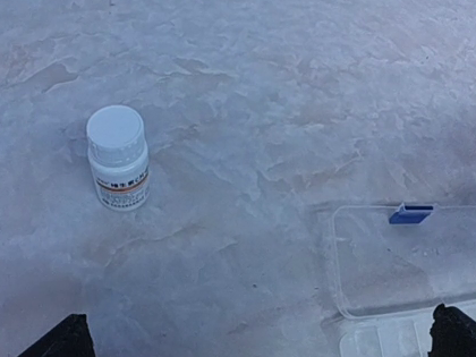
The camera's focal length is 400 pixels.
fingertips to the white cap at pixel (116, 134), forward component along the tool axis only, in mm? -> Along where the gripper points, the separation between its tips and the white cap at pixel (116, 134) is 108 millimeters.
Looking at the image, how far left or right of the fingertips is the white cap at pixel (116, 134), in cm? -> Taken left-right from the claw, the white cap at pixel (116, 134) is located 7.0 centimeters left.
